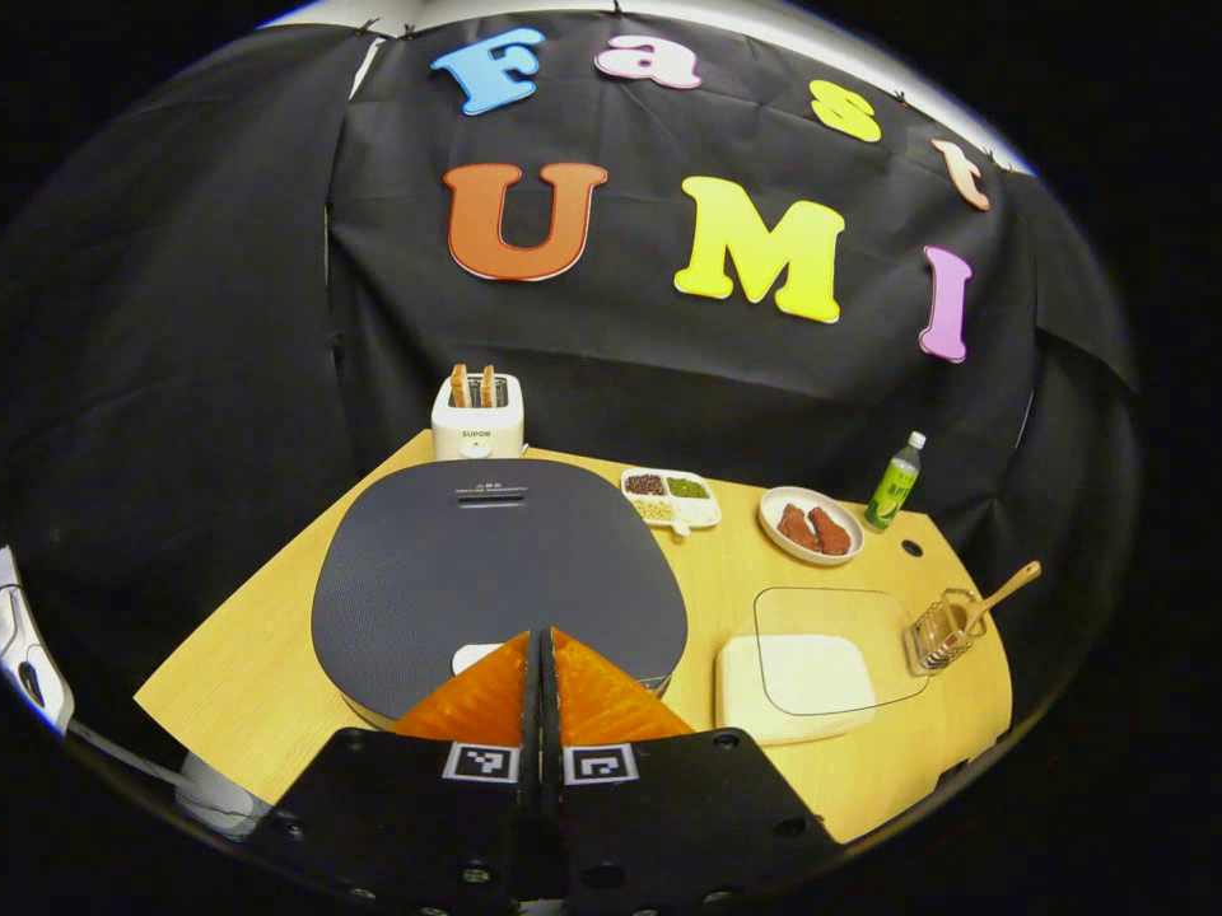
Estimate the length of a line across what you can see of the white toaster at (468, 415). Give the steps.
True size ≈ 11.5 cm
Endpoints: (431, 417), (523, 414)
Size in pixels = √((523 - 431)² + (417 - 414)²) = 92 px
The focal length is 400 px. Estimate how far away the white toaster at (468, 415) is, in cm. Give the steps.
Distance = focal length · true size / size in pixels = 400 · 11.5 / 92 = 50.0 cm
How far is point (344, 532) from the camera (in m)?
0.208
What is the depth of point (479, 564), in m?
0.203
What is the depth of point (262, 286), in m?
0.539
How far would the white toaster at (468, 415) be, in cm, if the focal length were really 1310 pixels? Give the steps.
Distance = focal length · true size / size in pixels = 1310 · 11.5 / 92 = 163.8 cm
